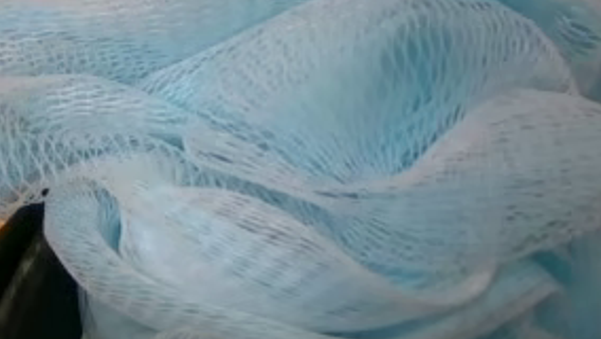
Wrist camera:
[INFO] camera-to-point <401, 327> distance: 81 millimeters.
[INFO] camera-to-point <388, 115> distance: 86 millimeters.
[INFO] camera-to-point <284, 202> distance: 85 millimeters.
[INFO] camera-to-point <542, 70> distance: 86 millimeters.
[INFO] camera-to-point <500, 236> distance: 82 millimeters.
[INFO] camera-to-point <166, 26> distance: 89 millimeters.
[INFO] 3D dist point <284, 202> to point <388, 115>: 17 millimeters.
